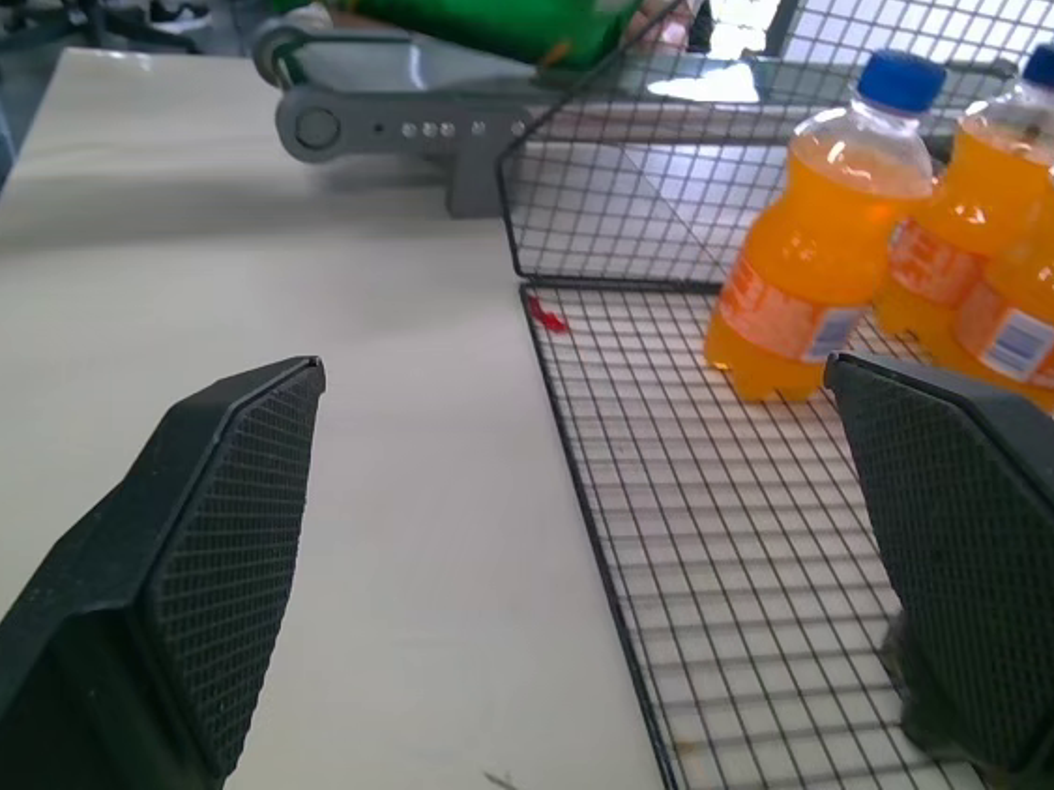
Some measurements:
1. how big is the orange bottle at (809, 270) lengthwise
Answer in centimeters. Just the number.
15.5
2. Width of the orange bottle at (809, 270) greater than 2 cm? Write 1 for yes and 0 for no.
1
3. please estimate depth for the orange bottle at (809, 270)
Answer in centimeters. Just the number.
30.3
